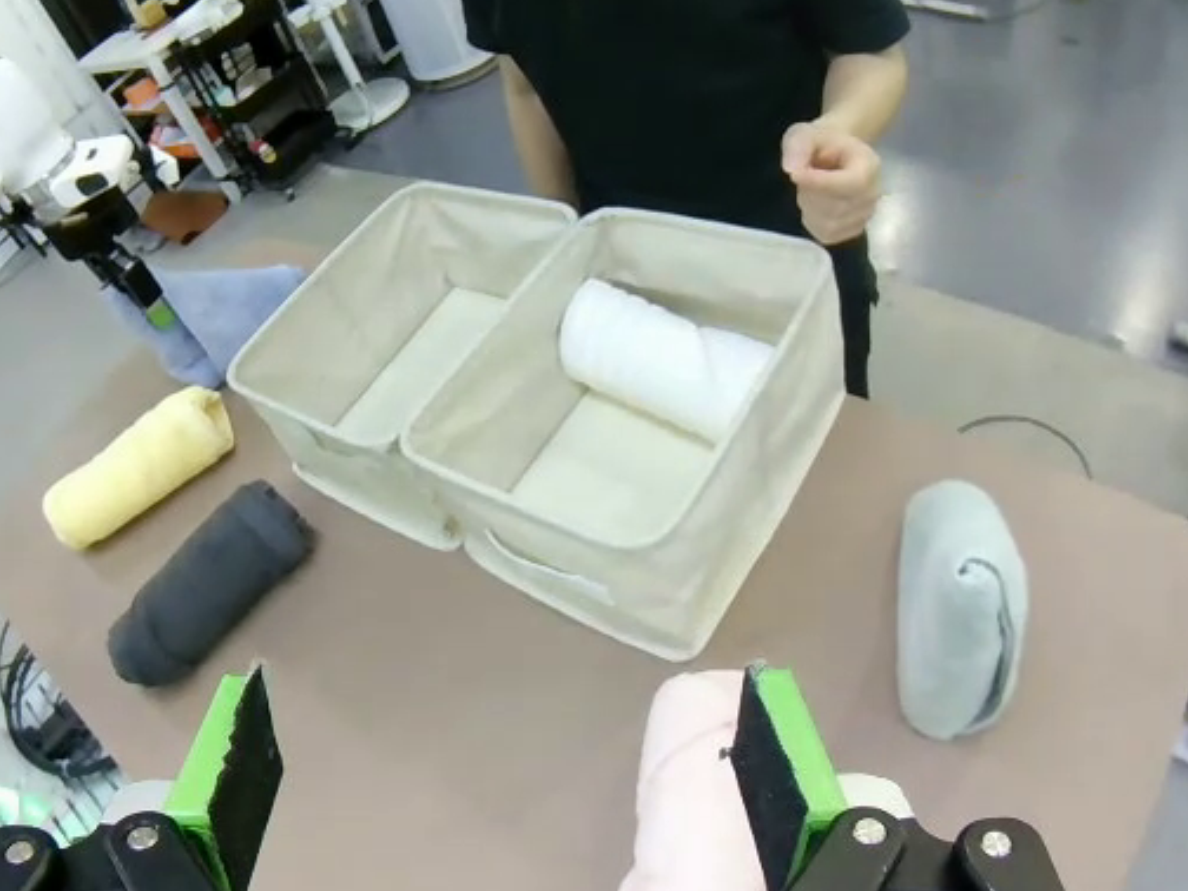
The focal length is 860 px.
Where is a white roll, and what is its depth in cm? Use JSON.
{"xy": [687, 373], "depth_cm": 63.2}
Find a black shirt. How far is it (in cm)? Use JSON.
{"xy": [677, 8], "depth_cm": 63.0}
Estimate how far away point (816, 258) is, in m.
0.574
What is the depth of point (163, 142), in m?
3.064
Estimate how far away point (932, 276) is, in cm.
184.6
